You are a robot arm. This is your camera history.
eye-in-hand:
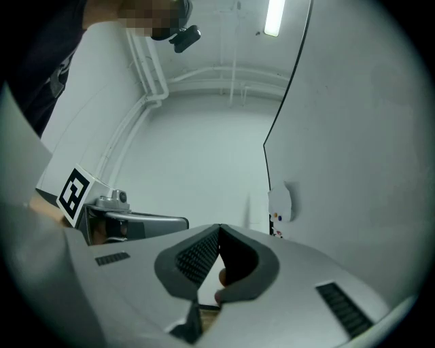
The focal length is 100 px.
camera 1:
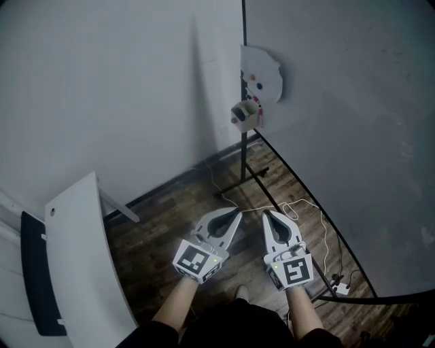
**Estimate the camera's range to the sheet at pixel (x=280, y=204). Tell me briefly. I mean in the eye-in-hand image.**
0.51 m, roughly.

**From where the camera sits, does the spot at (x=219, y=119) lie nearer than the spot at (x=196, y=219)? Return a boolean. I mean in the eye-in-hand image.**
false

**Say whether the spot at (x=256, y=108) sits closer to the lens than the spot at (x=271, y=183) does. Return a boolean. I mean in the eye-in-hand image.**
false

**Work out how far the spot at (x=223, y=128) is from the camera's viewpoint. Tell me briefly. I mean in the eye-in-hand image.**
Depth: 1.55 m.

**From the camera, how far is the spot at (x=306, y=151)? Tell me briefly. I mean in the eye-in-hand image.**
0.33 m or so.

